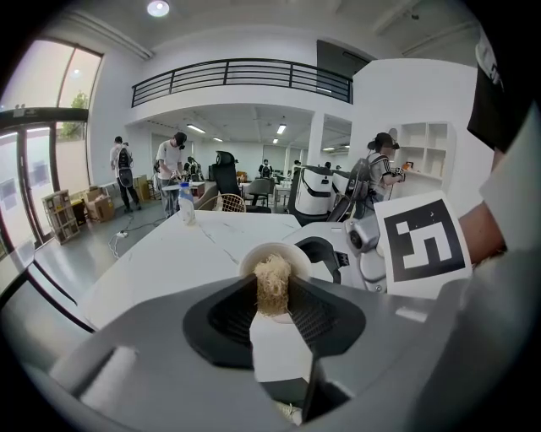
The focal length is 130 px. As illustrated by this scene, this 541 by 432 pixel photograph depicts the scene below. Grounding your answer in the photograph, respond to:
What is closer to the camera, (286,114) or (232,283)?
(232,283)

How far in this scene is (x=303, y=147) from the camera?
4.443 m

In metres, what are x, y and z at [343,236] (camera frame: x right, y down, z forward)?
(0.083, 0.025, 0.129)

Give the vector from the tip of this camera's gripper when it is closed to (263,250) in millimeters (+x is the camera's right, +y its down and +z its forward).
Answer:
(-14, -15, 21)

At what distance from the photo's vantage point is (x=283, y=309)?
91mm

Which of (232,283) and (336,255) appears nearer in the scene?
(232,283)

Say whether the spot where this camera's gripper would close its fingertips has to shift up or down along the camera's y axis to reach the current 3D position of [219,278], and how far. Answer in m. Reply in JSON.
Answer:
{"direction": "down", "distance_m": 0.120}

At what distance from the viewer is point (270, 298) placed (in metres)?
0.091

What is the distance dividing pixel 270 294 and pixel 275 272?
0.058ft

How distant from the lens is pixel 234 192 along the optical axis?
142.4cm

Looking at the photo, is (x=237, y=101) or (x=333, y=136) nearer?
(x=237, y=101)

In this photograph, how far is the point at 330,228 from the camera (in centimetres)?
14.3

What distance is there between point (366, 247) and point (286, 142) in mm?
5148

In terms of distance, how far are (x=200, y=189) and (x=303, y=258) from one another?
366.3cm

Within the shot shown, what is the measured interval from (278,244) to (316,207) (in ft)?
6.857

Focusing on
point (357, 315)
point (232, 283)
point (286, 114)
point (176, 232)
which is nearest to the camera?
point (357, 315)

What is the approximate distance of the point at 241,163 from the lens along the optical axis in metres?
4.668

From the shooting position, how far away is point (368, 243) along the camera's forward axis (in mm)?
88

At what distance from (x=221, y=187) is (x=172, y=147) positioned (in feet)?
4.669

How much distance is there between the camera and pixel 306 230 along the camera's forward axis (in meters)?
0.157

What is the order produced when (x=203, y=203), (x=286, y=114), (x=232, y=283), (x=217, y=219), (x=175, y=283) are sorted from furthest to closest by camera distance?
1. (x=286, y=114)
2. (x=203, y=203)
3. (x=217, y=219)
4. (x=175, y=283)
5. (x=232, y=283)

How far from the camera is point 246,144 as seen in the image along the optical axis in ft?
14.583

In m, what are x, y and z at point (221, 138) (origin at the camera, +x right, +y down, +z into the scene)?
(-1.807, -2.823, 4.202)

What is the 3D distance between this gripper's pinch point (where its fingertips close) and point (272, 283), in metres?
0.020

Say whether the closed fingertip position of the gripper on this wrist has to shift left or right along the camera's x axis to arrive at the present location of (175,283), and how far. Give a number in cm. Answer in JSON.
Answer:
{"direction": "left", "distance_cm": 25.0}

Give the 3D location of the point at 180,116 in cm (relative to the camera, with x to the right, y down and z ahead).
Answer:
(-264.0, -289.8, 277.2)

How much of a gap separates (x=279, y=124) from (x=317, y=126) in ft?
5.375
